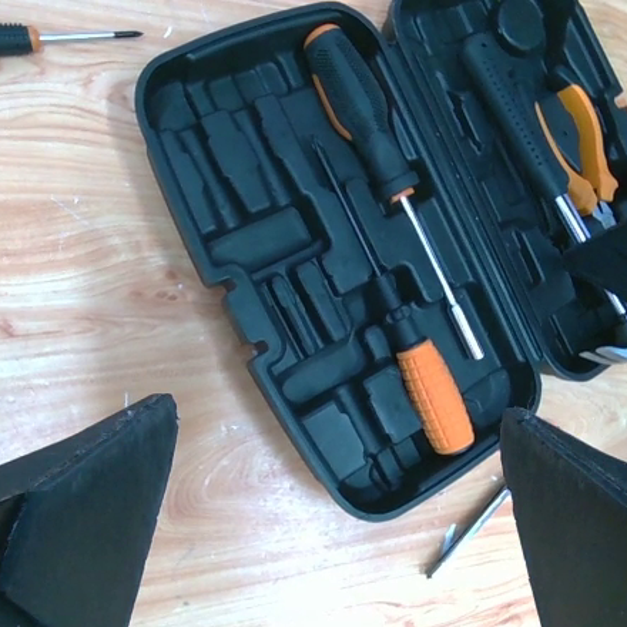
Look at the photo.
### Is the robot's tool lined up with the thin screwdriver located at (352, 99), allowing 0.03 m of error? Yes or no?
yes

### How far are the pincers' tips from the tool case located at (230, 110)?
approx. 0.200 m

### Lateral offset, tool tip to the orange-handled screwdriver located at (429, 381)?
right 0.047 m

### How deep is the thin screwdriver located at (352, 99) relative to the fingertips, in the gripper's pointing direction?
approx. 0.203 m

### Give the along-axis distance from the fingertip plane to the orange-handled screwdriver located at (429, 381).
approx. 0.096 m

